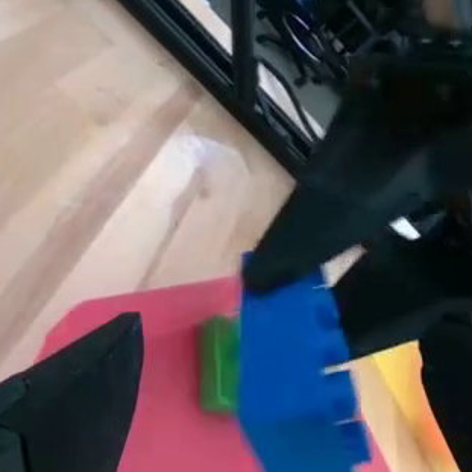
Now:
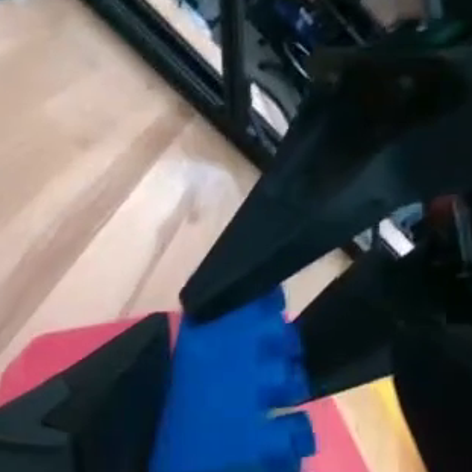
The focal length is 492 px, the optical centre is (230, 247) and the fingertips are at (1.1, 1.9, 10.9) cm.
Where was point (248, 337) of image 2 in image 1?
[301, 307]
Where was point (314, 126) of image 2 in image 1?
[354, 125]
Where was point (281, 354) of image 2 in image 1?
[328, 322]
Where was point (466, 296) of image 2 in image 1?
out of view
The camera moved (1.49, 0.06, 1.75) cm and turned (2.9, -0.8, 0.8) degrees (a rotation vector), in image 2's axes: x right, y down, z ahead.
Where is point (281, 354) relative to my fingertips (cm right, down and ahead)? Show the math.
In image 1: (328, 322)
Lens distortion: small
Corrected for the turn = (328, 322) rotated by (-2.9, 0.8, -0.8) degrees = (337, 347)
Parallax in x = 337 - 281 = 56 px
Pixels from centre = 337 - 230 = 107 px
Depth = (focal length * move right - pixels from centre * move ahead) / parallax = (492 * 1.49 - 107 * 1.75) / 56 = (733.08 - 187.25) / 56 = 545.83 / 56 = 9.7 cm
Right of the camera = (x - centre x) * depth / focal length = (281 - 230) * 9.7 / 492 = 1.0 cm
Down from the camera = (y - centre y) * depth / focal length = (354 - 247) * 9.7 / 492 = 2.1 cm
Offset = (right, down, depth) - fingertips = (1.0, 2.1, 9.7) - (1.1, 1.9, 10.9) = (-0.1, 0.2, -1.2) cm
Between the fingers? yes
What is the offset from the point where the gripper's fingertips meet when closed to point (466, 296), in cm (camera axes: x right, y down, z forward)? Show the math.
In image 1: out of view, so can't triangulate
Estimated depth ~ 14.7 cm
Right of the camera = (x - centre x) * depth / focal length = (466 - 230) * 14.7 / 492 = 7.1 cm
Down from the camera = (y - centre y) * depth / focal length = (296 - 247) * 14.7 / 492 = 1.5 cm
Offset = (right, down, depth) - fingertips = (7.1, 1.5, 14.7) - (1.1, 1.9, 10.9) = (6.0, -0.4, 3.8) cm
Between the fingers? no
